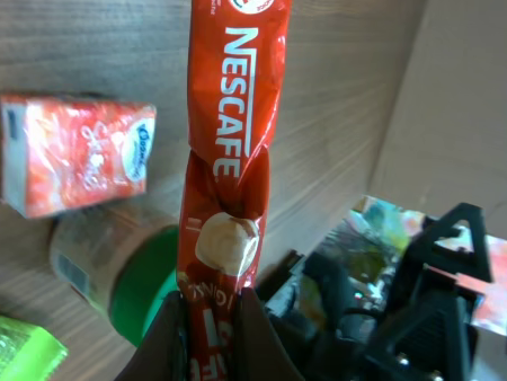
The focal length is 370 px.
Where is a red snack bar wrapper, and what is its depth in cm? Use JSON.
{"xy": [241, 2], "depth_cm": 7.9}
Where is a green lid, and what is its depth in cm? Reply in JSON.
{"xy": [145, 283], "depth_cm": 16.6}
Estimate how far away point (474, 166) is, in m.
0.730
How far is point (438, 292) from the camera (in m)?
0.226
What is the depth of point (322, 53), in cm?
40.3
